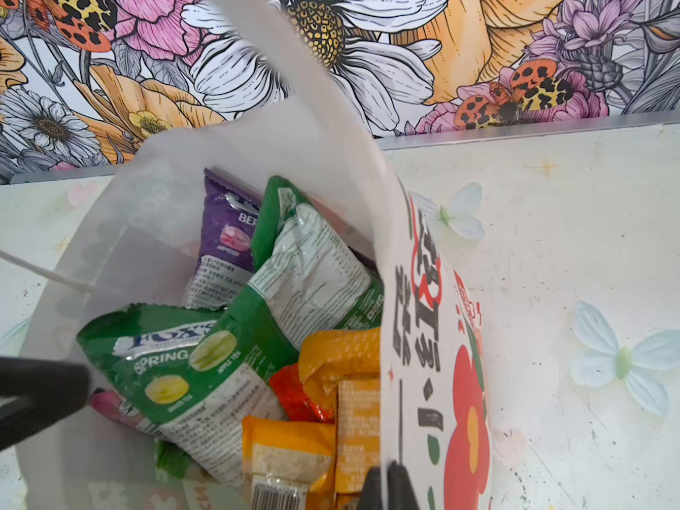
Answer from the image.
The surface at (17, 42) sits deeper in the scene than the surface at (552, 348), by 197 millimetres.
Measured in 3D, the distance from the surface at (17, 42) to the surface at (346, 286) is 577 millimetres.
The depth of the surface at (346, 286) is 178 millimetres.
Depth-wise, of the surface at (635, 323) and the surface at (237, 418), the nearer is the surface at (237, 418).
